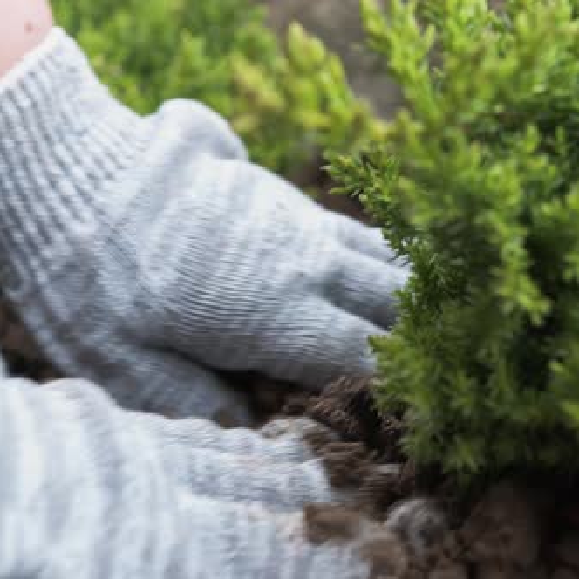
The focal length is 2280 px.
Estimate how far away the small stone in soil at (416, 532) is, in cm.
73.6
